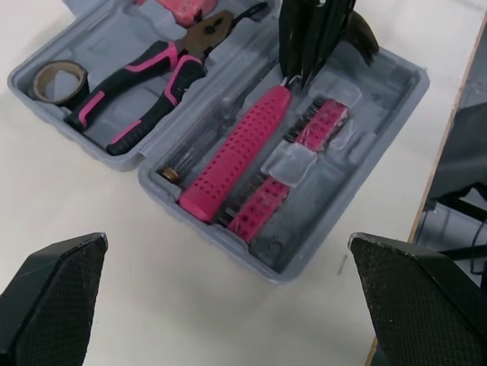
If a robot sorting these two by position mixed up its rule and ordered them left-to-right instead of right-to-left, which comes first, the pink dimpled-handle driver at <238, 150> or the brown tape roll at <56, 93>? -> the brown tape roll
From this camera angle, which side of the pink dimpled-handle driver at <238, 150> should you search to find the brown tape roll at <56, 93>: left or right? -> left
